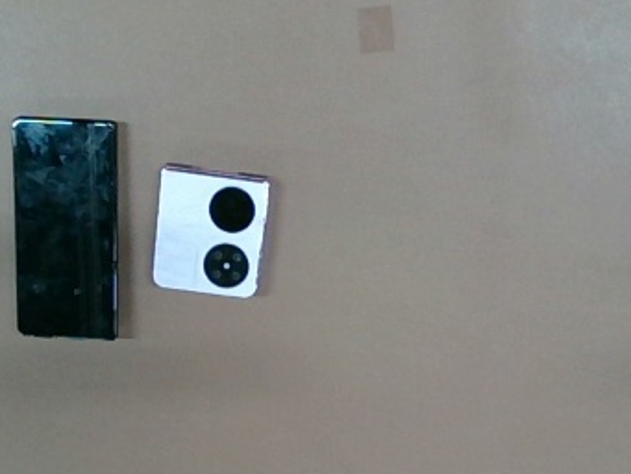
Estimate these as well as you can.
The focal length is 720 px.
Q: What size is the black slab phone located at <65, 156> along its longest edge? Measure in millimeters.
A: approx. 154 mm
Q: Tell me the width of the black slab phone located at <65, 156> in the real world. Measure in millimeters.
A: approx. 72 mm
